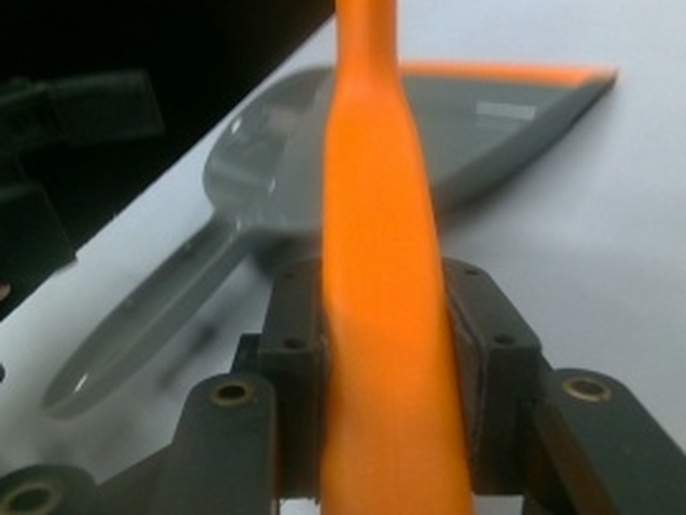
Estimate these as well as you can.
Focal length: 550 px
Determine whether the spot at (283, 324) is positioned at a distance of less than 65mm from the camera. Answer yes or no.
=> No
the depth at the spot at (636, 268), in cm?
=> 17.3cm
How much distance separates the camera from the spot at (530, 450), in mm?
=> 73mm
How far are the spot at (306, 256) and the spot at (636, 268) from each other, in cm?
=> 13.4cm
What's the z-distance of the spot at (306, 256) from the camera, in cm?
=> 25.1cm
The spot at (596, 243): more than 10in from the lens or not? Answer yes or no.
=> No
